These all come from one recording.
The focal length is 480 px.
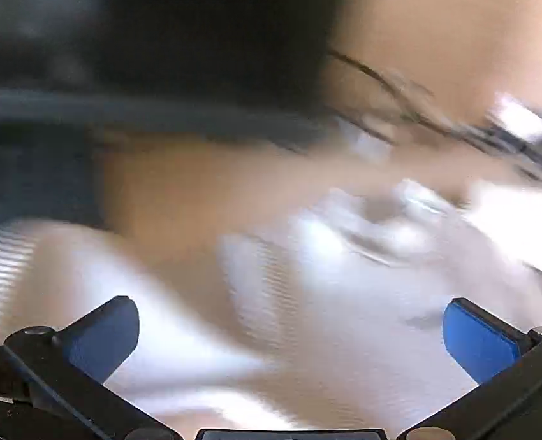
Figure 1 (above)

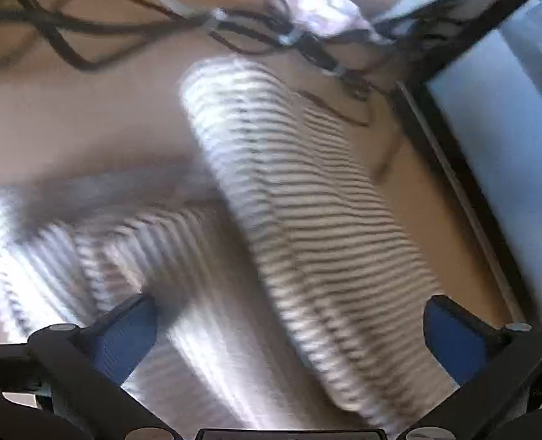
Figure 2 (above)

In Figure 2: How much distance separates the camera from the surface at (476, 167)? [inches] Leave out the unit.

14.5

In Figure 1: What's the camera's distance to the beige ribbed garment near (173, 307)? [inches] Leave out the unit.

11.2

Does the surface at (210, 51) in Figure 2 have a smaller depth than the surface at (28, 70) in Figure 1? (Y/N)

N

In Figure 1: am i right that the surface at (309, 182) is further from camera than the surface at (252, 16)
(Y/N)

Y

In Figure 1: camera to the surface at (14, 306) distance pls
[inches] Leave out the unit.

9.0

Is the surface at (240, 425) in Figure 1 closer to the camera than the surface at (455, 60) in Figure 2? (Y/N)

Y

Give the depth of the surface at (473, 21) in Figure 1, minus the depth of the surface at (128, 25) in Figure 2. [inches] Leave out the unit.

8.1

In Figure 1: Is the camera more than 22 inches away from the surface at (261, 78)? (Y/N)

N

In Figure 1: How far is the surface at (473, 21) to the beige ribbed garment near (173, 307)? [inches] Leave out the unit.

16.8

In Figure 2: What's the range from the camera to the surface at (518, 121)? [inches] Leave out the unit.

13.2

